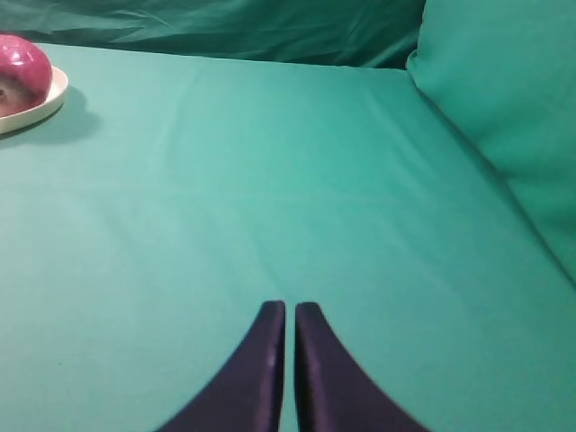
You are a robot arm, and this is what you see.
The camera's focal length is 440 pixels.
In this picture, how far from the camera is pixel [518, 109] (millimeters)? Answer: 394
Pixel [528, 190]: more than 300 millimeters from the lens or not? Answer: Yes.
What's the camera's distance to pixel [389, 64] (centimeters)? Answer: 70.3
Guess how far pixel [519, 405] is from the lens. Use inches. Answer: 9.9
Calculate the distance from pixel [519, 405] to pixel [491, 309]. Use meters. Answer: 0.070
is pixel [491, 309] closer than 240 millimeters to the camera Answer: No.
